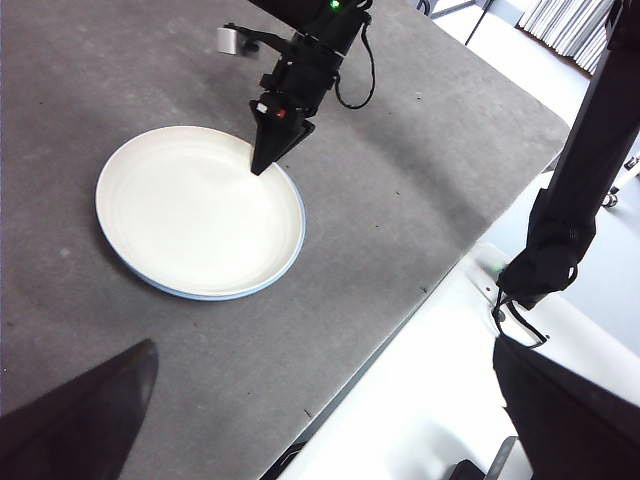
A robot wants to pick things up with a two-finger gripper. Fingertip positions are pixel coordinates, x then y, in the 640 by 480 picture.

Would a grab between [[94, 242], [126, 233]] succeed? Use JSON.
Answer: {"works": true}

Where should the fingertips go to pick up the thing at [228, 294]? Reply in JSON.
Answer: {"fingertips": [[284, 229], [311, 235]]}

